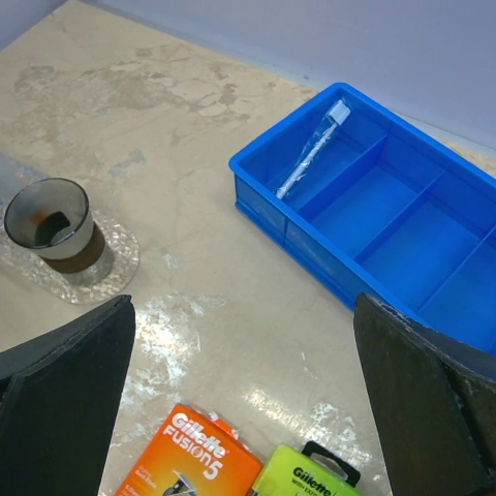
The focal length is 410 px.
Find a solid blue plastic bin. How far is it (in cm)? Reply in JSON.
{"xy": [451, 250], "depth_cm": 48.8}
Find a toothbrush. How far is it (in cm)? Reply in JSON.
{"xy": [338, 114], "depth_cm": 51.1}
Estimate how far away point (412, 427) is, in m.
0.10
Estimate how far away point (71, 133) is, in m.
0.59
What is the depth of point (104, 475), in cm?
38.7
